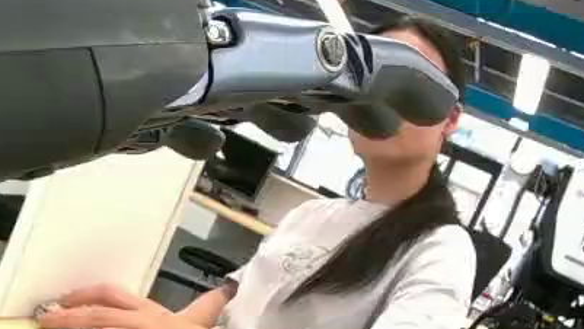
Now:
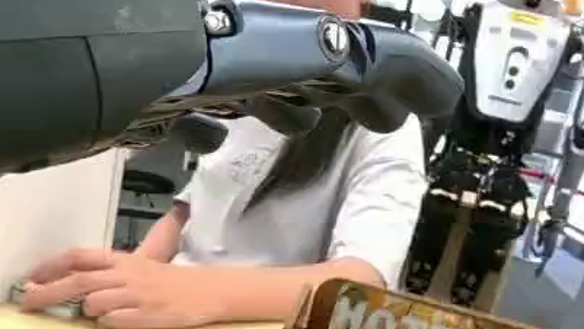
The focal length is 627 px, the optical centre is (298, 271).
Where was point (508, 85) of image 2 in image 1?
out of view
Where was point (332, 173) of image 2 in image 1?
[379, 284]
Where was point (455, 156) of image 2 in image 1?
[519, 307]
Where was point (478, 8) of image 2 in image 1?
[569, 170]
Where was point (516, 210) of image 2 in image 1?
out of view
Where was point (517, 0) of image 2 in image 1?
out of view
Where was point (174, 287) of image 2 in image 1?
out of view
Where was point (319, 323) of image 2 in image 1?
out of view
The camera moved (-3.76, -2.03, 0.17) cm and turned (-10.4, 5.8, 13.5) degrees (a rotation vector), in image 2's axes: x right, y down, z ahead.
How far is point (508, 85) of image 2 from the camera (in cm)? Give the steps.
Same point in image 1: out of view, so can't triangulate
Depth: about 176.6 cm
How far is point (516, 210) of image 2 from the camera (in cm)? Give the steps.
Same point in image 1: out of view, so can't triangulate
Depth: about 196.4 cm
